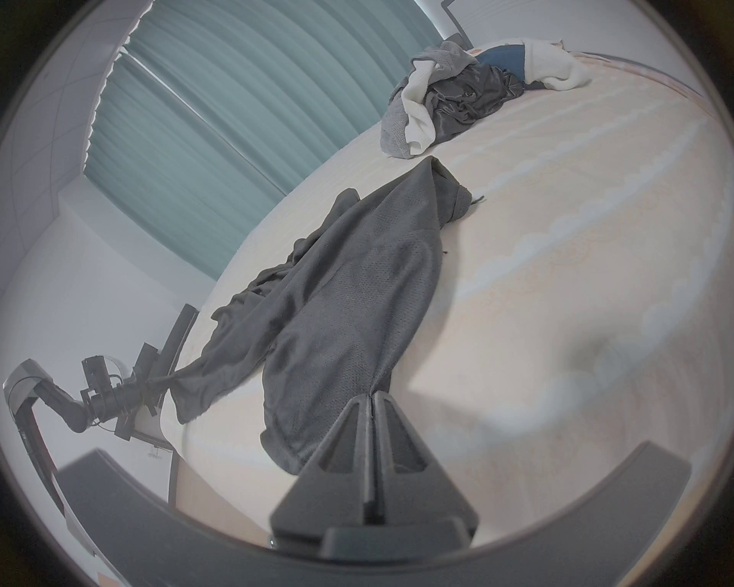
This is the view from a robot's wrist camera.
the surface at [309, 162] range from camera:
1370 mm
the surface at [420, 200] camera distance:
127 mm
depth reading for the surface at [208, 278]:
2208 mm
camera-to-surface at [468, 167] distance:
173 mm
the surface at [229, 292] minus the surface at [446, 293] depth:
452 mm
the surface at [246, 157] depth estimate:
1259 mm
